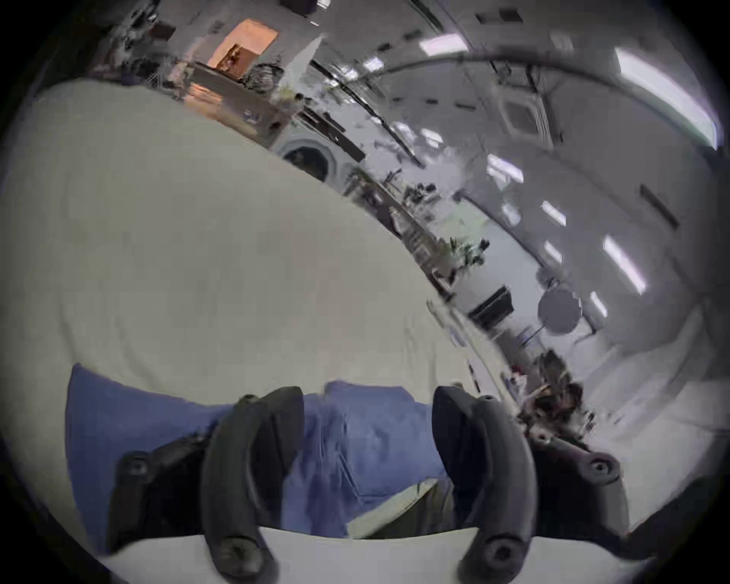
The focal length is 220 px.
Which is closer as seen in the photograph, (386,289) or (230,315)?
(230,315)

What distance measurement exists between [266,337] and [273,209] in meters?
0.33

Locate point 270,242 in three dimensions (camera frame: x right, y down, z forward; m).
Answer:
(-0.168, -0.090, 0.355)

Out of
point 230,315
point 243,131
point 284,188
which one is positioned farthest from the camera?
point 243,131

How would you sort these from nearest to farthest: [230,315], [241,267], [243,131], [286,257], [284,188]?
1. [230,315]
2. [241,267]
3. [286,257]
4. [284,188]
5. [243,131]

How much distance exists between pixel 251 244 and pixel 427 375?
461mm

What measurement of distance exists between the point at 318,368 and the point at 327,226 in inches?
18.96

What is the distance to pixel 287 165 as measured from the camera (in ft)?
2.79

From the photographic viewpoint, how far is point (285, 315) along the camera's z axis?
0.28 meters

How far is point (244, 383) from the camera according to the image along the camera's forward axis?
0.17 metres

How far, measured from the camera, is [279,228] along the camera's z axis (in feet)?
1.34

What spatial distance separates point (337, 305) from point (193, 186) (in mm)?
344

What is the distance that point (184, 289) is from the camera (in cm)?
17.5

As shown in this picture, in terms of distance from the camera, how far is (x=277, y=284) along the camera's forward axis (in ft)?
0.99

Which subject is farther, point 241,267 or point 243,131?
point 243,131

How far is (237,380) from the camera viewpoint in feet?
0.55

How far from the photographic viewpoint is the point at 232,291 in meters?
0.23

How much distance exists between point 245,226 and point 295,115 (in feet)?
4.05

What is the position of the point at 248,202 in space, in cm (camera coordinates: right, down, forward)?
(-24.0, -18.6, 37.9)

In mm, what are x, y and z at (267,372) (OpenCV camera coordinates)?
(-101, 83, 201)

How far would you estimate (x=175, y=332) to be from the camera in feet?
0.47

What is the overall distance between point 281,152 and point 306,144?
0.17 m

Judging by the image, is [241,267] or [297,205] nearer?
[241,267]
